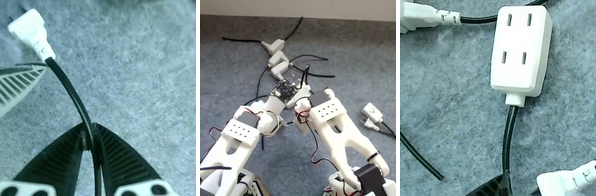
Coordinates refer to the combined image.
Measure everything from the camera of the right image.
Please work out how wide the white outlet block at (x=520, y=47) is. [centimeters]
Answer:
Around 3.6 centimetres across.
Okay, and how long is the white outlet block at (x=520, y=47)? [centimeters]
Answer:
Roughly 6.2 centimetres.
